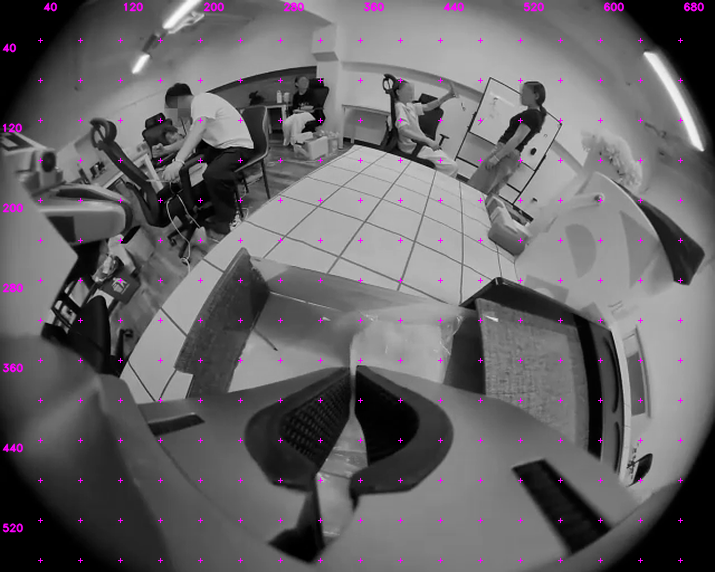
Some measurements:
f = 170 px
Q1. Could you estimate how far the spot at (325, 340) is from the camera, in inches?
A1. 4.8

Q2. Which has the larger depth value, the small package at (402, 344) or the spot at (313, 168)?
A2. spot at (313, 168)

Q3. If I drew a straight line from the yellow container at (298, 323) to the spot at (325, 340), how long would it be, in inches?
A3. 1.0

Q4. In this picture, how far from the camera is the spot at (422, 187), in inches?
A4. 11.5

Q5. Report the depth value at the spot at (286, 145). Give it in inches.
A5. 92.1

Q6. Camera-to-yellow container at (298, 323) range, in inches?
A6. 5.0

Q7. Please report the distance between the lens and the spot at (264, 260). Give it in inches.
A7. 4.0

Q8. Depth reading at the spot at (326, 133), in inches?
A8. 79.3

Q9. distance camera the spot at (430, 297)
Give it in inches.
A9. 6.3

